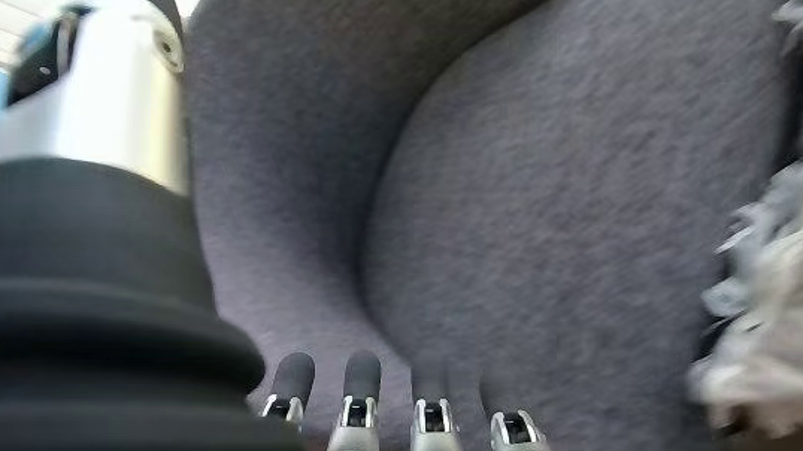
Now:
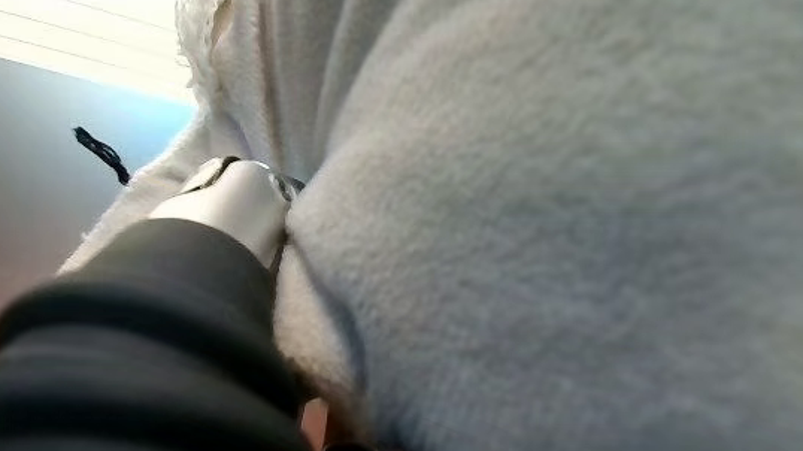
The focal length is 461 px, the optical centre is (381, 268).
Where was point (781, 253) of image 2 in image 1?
out of view
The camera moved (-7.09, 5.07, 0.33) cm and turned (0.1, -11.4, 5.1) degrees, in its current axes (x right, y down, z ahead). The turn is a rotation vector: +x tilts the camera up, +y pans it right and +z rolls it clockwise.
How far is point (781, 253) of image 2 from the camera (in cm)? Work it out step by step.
Same point in image 1: out of view, so can't triangulate
Estimated depth ≈ 5.0 cm
